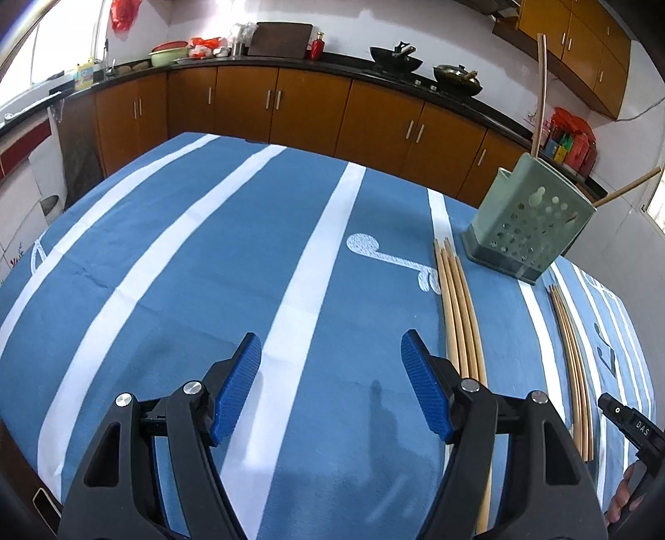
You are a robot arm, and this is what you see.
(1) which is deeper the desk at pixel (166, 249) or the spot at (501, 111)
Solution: That's the spot at (501, 111).
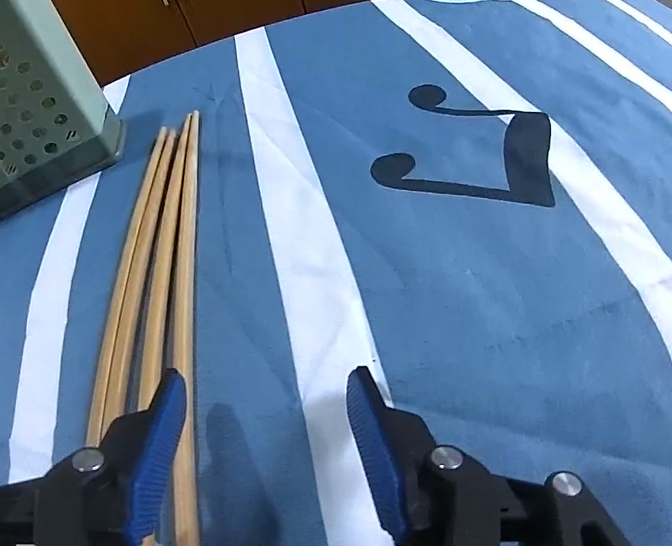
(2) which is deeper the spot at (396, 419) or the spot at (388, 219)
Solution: That's the spot at (388, 219).
